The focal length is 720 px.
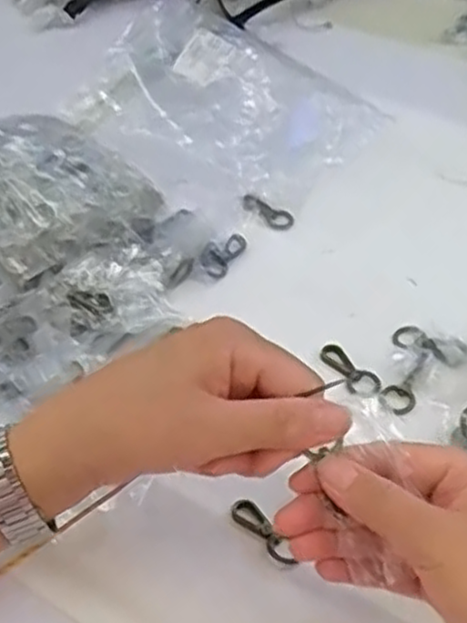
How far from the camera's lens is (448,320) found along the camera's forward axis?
21.70 inches

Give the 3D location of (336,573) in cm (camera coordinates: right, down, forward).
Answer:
(5.2, 13.1, 35.0)

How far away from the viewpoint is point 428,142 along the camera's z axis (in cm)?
70.7

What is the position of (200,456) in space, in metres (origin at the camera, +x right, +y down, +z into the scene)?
(-0.016, 0.070, 0.337)

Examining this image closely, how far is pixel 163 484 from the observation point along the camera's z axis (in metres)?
0.42

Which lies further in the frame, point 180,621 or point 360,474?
point 180,621

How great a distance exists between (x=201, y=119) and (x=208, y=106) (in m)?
0.02

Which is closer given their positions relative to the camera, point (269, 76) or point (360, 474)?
point (360, 474)

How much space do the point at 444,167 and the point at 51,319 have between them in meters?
0.38

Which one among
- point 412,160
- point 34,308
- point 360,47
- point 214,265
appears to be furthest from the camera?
point 360,47

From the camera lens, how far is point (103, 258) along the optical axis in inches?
21.20

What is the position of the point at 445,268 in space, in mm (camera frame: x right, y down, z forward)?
(161, -29, 591)

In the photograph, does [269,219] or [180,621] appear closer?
[180,621]

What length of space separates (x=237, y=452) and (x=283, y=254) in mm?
284

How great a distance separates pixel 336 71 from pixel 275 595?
561mm

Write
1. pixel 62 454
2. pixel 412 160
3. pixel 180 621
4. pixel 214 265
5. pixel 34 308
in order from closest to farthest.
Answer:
pixel 62 454, pixel 180 621, pixel 34 308, pixel 214 265, pixel 412 160

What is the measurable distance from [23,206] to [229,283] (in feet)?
0.54

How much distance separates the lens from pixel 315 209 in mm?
634

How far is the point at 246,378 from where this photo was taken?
34.3cm

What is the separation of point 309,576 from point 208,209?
1.006ft

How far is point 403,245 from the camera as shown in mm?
607

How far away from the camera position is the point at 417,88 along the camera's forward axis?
2.547 ft

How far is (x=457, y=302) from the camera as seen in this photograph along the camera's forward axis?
0.56m
